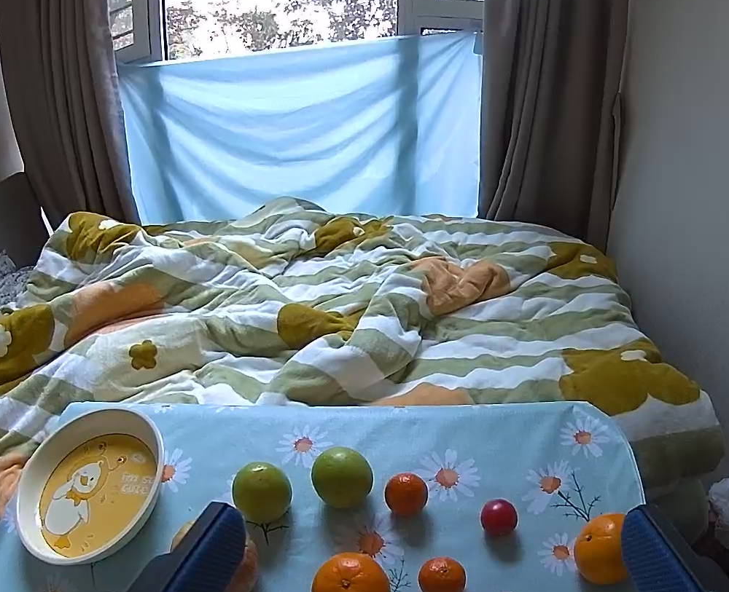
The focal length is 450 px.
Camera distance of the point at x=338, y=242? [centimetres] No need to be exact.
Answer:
125
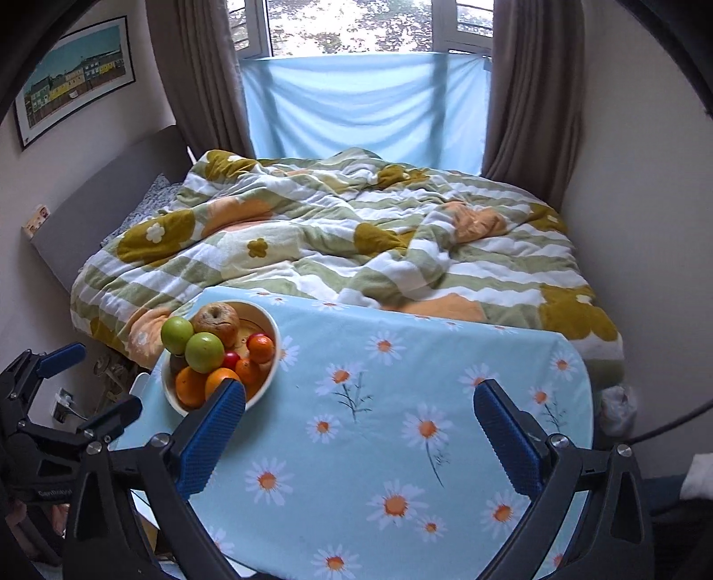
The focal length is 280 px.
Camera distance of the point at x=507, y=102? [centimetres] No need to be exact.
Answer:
84
